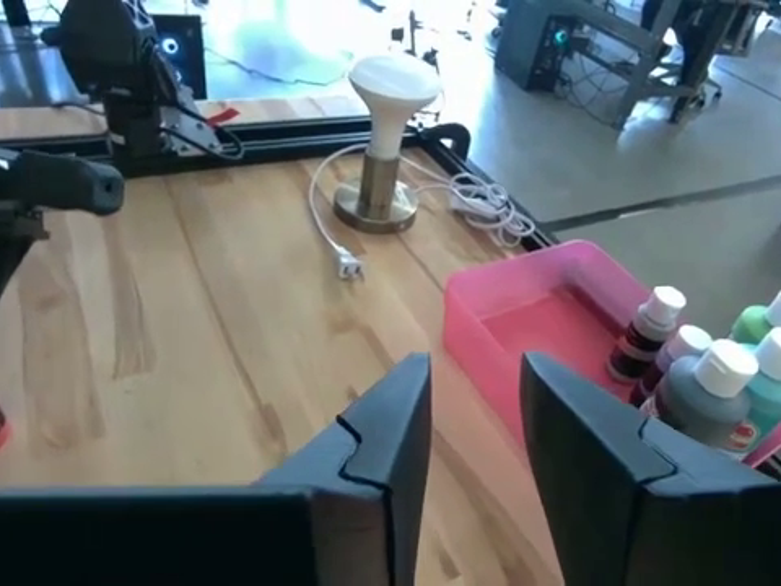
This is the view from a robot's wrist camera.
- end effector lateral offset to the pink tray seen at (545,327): right: 0.099 metres
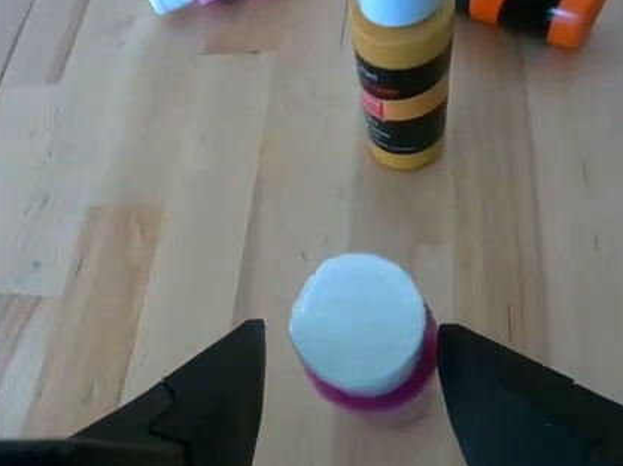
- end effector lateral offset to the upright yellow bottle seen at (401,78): right: 0.021 metres
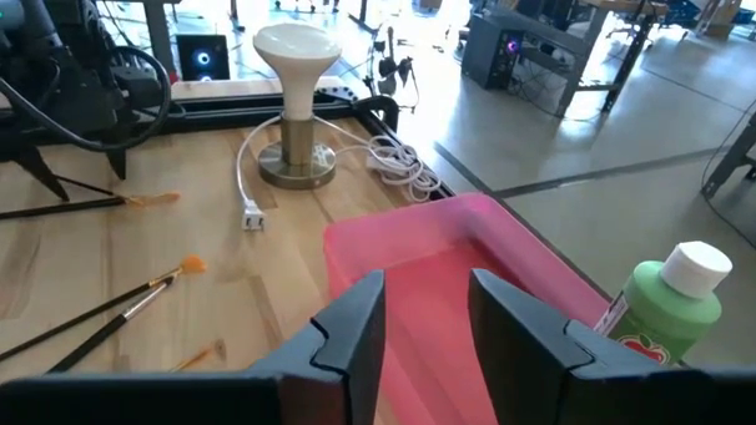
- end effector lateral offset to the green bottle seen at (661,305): right: 0.142 metres
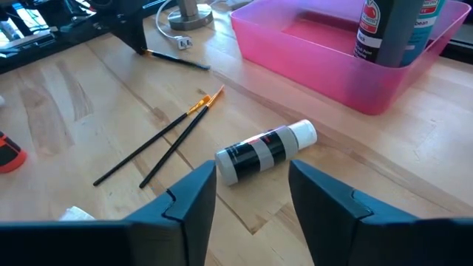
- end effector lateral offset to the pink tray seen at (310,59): right: 0.078 metres
